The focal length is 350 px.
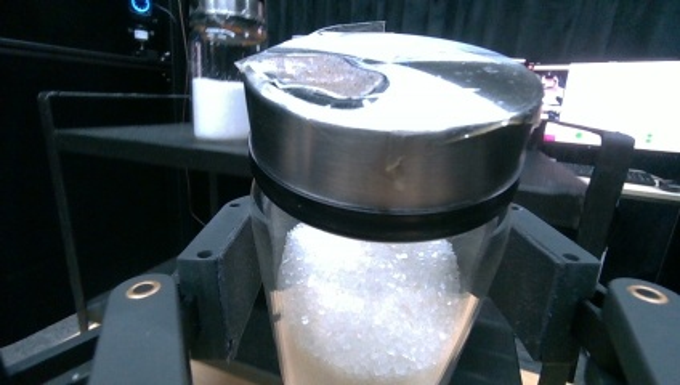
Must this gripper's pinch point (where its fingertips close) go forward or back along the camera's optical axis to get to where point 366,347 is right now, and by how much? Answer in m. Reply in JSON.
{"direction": "back", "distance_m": 0.037}

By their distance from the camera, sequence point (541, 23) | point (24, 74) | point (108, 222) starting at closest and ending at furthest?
point (24, 74)
point (108, 222)
point (541, 23)

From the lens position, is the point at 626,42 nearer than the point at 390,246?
No

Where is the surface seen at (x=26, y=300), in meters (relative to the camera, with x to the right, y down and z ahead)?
(-0.996, 0.345, 1.102)

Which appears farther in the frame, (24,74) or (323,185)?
(24,74)

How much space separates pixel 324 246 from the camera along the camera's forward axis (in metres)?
0.067

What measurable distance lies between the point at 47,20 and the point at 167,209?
778 millimetres

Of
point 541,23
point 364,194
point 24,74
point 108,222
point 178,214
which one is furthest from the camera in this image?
point 541,23

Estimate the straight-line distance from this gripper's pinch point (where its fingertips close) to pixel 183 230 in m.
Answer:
1.594

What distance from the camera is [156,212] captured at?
1.476 meters

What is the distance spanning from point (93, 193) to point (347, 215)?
1446 mm

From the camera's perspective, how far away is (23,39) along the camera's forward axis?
977mm

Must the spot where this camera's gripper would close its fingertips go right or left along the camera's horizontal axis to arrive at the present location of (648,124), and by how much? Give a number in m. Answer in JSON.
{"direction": "right", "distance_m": 1.281}

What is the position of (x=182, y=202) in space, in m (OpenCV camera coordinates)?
(-0.683, 0.046, 1.507)

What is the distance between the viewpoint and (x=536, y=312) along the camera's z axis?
0.077m

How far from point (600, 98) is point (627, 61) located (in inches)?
6.77

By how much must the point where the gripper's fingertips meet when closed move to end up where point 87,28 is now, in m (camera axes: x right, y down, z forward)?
(-0.832, -0.543, 1.017)

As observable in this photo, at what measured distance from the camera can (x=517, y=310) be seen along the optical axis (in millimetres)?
83

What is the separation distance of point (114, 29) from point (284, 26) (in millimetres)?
1414

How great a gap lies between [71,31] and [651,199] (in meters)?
1.997

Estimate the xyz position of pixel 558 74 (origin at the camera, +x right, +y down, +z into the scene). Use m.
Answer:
(1.093, -0.587, 1.725)

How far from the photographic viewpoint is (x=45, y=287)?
1.146 m

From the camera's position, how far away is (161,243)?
4.990ft

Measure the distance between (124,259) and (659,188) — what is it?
6.677 feet

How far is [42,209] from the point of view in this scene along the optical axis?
1.097 m

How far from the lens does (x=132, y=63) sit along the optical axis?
4.134 feet

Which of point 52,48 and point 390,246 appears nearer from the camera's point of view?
point 390,246
